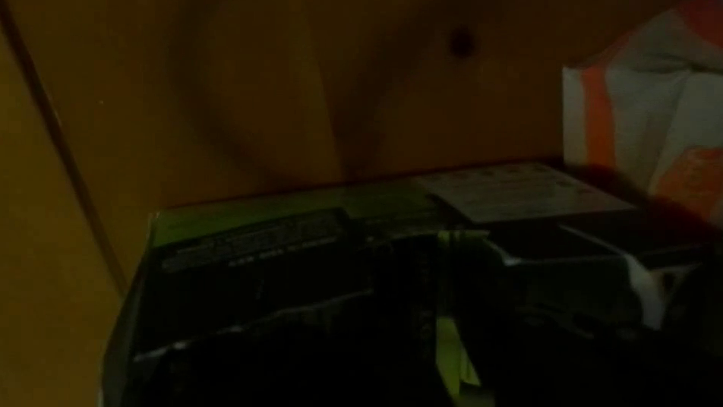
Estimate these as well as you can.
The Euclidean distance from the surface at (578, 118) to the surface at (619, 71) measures 1.9 centimeters.
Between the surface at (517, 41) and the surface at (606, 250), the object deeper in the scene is the surface at (517, 41).
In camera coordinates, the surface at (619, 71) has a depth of 18.0 centimeters.
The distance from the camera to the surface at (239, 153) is 17.6 centimeters.
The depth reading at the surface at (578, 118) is 19.2 centimeters.
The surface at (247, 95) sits 17.0 centimeters from the camera.
